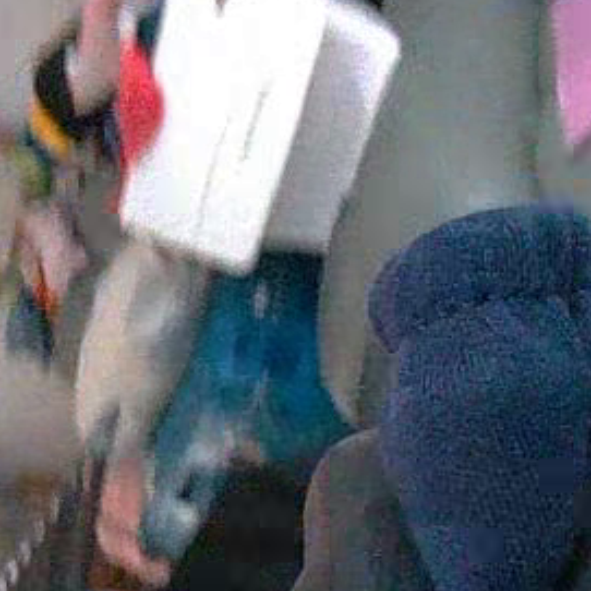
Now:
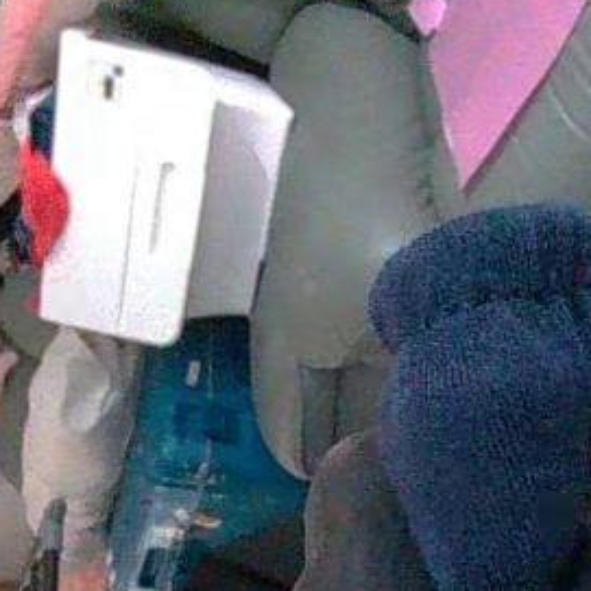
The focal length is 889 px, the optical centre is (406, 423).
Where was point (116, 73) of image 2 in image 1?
out of view
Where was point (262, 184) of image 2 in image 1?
[359, 119]
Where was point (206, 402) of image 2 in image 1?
[267, 331]
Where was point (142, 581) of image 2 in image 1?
[181, 496]
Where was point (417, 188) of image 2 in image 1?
[520, 143]
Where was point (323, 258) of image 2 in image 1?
[412, 202]
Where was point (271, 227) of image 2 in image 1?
[361, 163]
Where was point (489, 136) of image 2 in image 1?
out of view
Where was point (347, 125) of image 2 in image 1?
[456, 68]
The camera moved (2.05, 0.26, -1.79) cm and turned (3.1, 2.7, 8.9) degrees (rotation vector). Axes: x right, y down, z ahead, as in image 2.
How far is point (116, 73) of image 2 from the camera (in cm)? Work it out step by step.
In image 1: out of view, so can't triangulate
Estimated depth ≈ 106.0 cm
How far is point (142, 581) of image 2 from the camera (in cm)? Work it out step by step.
In image 1: (181, 496)
Lens distortion: small
Without the rotation = (181, 496) rotated by (-3.1, -2.7, -8.9) degrees = (152, 584)
Parallax in x = 152 − 142 = 10 px
Pixels from centre = 152 − 406 = -254 px
Depth = (focal length × move right − pixels from centre × move ahead) / parallax = (889 × 2.05 − (-254) × (-1.79)) / 10 = (1822.45 − 454.66) / 10 = 1367.79 / 10 = 136.8 cm
